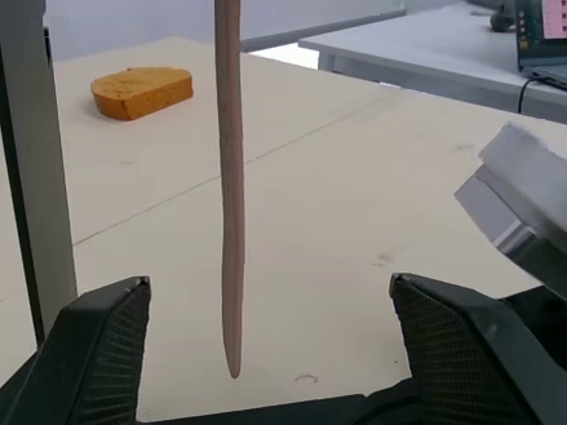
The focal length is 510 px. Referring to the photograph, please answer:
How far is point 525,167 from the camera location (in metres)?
0.131

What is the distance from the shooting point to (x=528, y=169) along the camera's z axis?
0.130 metres

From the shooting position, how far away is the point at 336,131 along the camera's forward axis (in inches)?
18.77

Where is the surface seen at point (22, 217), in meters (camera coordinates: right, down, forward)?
(-0.049, 0.001, 0.090)

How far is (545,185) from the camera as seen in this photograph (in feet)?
0.411

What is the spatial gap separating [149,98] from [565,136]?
1.291ft

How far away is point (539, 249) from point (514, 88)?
71.5 cm

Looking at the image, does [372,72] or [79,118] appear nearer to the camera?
[79,118]

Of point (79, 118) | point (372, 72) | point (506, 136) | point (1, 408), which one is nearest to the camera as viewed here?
point (1, 408)

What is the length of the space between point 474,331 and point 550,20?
35.44 inches

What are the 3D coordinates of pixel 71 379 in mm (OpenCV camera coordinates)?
(-26, 21, 59)

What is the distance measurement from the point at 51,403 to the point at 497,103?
822mm

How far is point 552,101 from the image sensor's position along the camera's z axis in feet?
2.449

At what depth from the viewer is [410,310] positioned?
0.095 m

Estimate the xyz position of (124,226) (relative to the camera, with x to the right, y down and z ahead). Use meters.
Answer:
(-0.102, 0.009, 0.316)

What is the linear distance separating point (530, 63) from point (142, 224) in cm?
72.2

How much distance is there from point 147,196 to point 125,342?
284mm

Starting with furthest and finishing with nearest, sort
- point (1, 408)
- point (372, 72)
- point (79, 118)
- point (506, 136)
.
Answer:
point (372, 72) → point (79, 118) → point (506, 136) → point (1, 408)

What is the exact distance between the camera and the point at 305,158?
1.384 feet

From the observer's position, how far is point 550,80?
0.772 metres

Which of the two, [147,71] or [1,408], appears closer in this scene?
[1,408]

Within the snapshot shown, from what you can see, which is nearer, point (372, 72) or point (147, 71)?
point (147, 71)

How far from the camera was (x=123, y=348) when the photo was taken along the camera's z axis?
76mm
